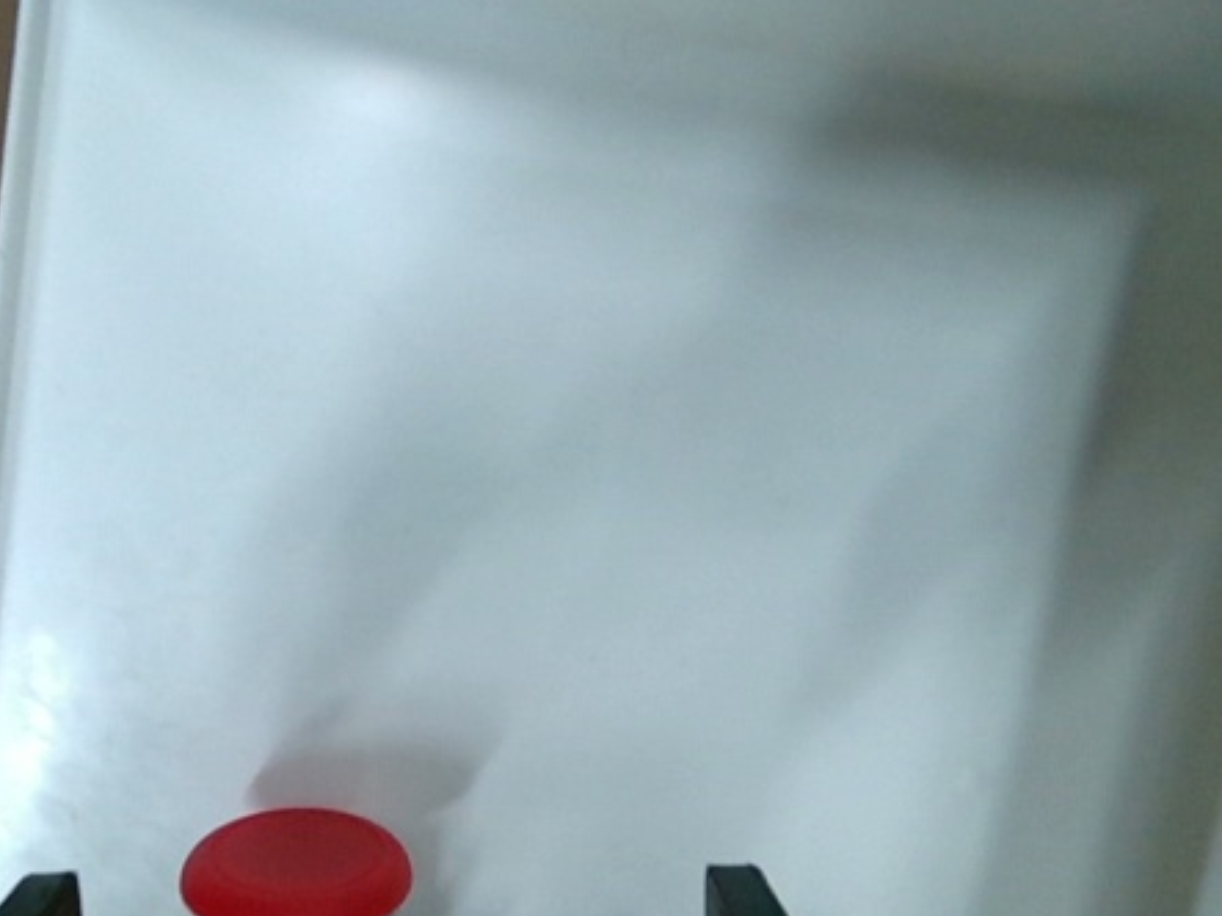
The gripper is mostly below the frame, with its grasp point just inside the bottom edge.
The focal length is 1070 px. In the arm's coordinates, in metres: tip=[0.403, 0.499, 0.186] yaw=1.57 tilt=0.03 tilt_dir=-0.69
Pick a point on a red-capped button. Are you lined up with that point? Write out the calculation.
Red-capped button: pixel (288, 881)
Spot straight below the gripper: (411, 770)
Offset right in the picture ≈ -0.021 m
Offset up in the picture ≈ -0.011 m
Picture right, in the arm's axes = (cos(yaw), sin(yaw)) = (cos(1.57), sin(1.57)) = (0.001, 1.000)
Picture up, in the arm's axes = (-sin(yaw), cos(yaw)) = (-1.000, 0.001)
Move = offset right × picture right + offset up × picture up = -0.021 × (0.001, 1.000) + (-0.011) × (-1.000, 0.001) = (0.011, -0.021) m
New position = tip + move = (0.403, 0.499) + (0.011, -0.021) = (0.414, 0.478) m
Length of the move = √(0.011² + (-0.021)²) = 0.024 m
Lined up (within 0.02 m)? 0.024 ≥ 0.02, so no
